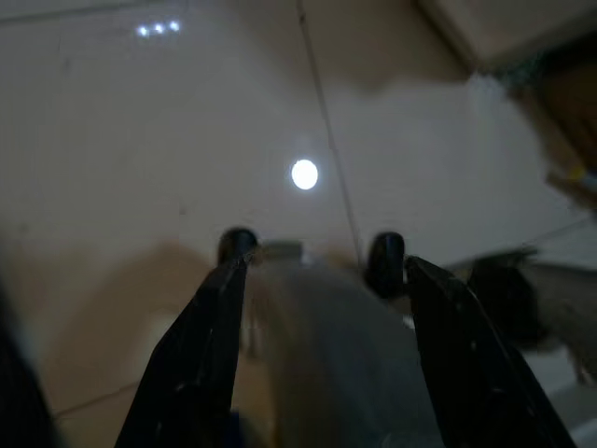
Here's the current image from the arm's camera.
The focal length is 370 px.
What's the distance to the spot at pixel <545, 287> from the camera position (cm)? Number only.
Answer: 34.1
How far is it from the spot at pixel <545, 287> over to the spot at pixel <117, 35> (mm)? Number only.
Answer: 657
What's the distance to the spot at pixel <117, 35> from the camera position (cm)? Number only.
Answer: 57.2
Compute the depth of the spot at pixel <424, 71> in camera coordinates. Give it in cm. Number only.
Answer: 72.1
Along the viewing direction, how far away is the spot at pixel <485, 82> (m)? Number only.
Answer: 0.778
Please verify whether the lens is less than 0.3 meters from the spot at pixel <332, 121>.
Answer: No
